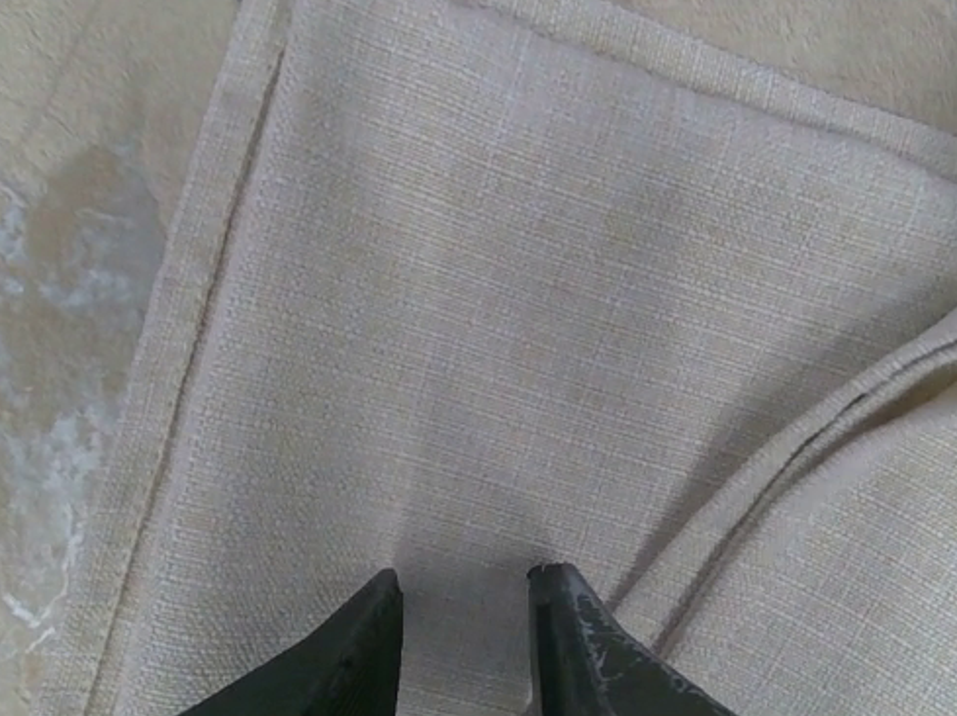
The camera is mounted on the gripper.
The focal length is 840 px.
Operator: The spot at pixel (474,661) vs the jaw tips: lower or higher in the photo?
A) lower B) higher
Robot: A)
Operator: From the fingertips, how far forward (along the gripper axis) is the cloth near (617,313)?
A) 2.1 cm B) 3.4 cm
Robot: B)
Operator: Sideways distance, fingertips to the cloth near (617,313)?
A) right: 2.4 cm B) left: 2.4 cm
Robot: A)
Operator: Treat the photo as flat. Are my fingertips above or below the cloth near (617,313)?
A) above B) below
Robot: B)
